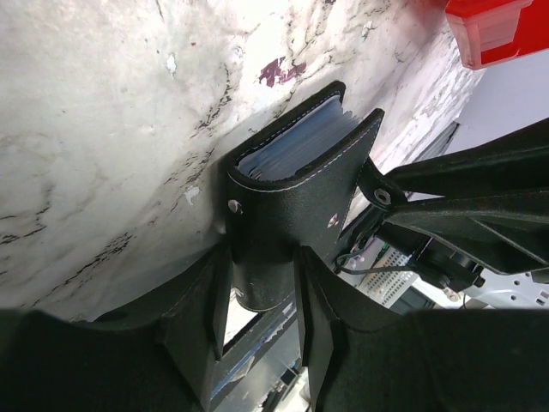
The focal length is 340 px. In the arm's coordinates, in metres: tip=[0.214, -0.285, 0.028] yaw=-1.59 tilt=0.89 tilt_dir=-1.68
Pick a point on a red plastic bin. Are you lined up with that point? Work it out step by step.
Red plastic bin: pixel (496, 32)
Going straight down, the gripper lands at: (262, 252)
Error right in the picture ≈ 0.158 m
Error up in the picture ≈ 0.046 m
Picture right, in the arm's axes = (cos(yaw), sin(yaw)) = (cos(-1.59), sin(-1.59)) = (-0.019, -1.000)
Picture up, in the arm's axes = (-sin(yaw), cos(yaw)) = (1.000, -0.019)
Move = error right × picture right + error up × picture up = 0.158 × (-0.019, -1.000) + 0.046 × (1.000, -0.019) = (0.043, -0.159) m
New position = tip + move = (0.214, -0.285) + (0.043, -0.159) = (0.257, -0.444) m
Length of the move = √(0.043² + (-0.159)²) = 0.165 m
Lined up (within 0.02 m)? 0.165 ≥ 0.02, so no
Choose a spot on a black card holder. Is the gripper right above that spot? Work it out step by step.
Black card holder: pixel (277, 216)
Going straight down, the gripper lands at: (262, 252)
Error right in the picture ≈ 0.002 m
Error up in the picture ≈ 0.032 m
Picture right, in the arm's axes = (cos(yaw), sin(yaw)) = (cos(-1.59), sin(-1.59)) = (-0.019, -1.000)
Picture up, in the arm's axes = (-sin(yaw), cos(yaw)) = (1.000, -0.019)
Move = error right × picture right + error up × picture up = 0.002 × (-0.019, -1.000) + 0.032 × (1.000, -0.019) = (0.032, -0.003) m
New position = tip + move = (0.214, -0.285) + (0.032, -0.003) = (0.246, -0.288) m
Length of the move = √(0.032² + (-0.003)²) = 0.032 m
Lined up (within 0.02 m)? 0.032 ≥ 0.02, so no
